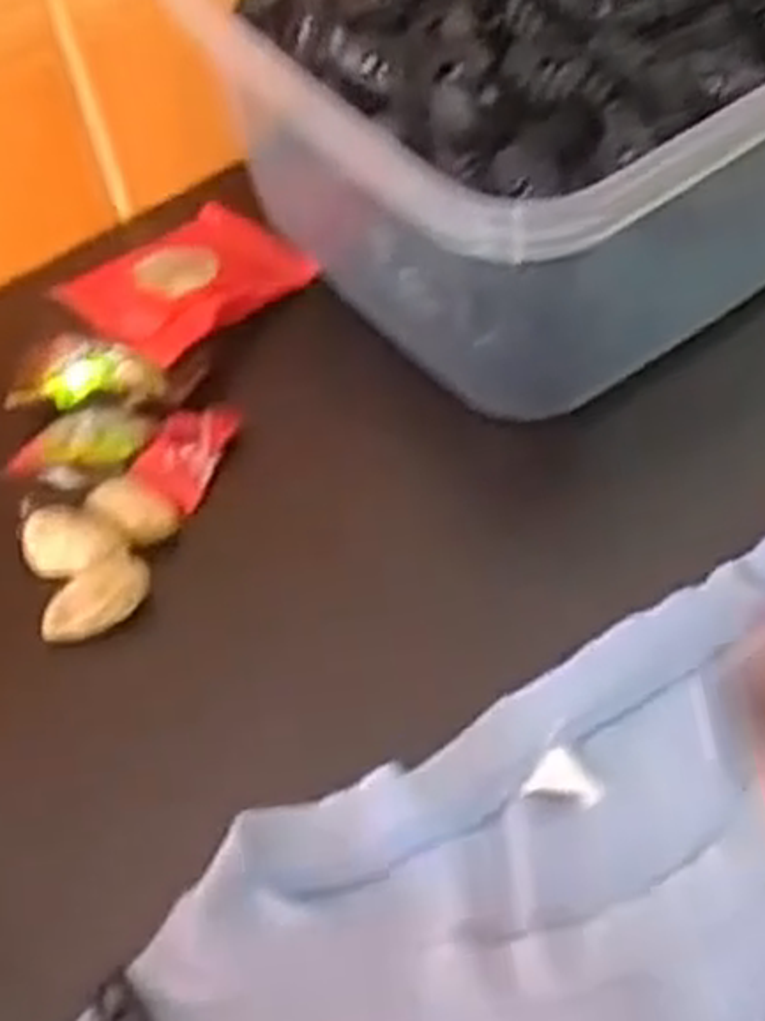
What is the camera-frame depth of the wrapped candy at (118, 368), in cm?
38.1
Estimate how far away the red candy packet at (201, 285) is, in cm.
40.2
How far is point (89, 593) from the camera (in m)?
0.336
